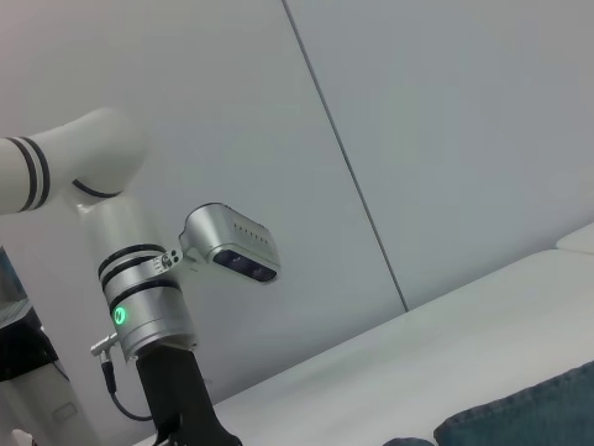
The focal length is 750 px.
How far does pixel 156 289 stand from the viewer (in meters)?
0.59

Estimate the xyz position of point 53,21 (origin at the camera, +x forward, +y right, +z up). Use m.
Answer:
(0.814, -0.260, 0.216)

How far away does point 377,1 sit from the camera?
0.87 metres

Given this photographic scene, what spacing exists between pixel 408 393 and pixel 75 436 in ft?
3.86

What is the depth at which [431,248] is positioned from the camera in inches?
36.67

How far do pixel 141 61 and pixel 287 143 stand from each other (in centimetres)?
18.7

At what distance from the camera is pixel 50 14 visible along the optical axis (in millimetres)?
812

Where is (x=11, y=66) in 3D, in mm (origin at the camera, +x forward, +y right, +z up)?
(811, -304, 167)

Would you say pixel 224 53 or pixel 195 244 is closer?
pixel 195 244

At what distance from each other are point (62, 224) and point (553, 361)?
53.2cm

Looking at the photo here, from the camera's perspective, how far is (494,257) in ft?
3.11

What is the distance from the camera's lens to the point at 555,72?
925 millimetres

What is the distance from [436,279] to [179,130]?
0.37 m

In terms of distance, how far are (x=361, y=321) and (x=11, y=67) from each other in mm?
494

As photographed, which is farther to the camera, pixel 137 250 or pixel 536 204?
pixel 536 204

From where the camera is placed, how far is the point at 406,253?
926 mm

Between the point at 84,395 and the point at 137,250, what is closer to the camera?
the point at 137,250

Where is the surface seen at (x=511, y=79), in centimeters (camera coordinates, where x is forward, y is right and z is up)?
(91.7, 26.3, 17.5)

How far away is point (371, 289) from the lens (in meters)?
0.92

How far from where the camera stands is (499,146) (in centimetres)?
92.8

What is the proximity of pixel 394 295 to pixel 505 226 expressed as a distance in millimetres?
167
